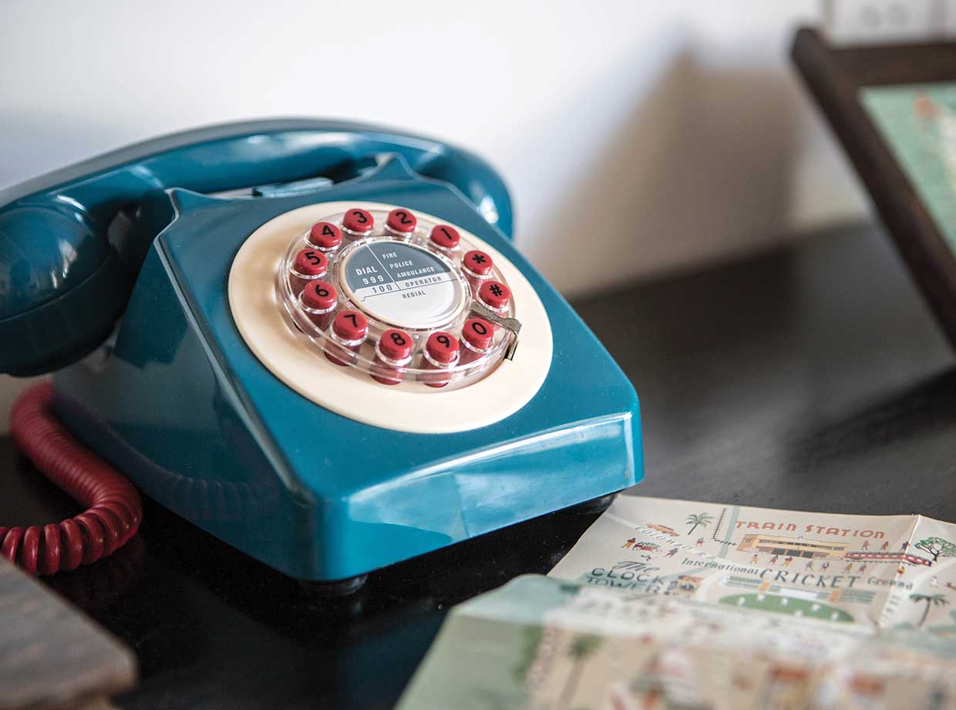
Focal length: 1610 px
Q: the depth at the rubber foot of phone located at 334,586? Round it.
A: roughly 44cm
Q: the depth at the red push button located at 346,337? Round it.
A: roughly 46cm
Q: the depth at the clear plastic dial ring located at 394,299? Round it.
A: roughly 49cm
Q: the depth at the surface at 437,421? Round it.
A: roughly 45cm
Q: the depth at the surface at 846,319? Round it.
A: roughly 71cm
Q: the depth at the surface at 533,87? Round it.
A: roughly 70cm
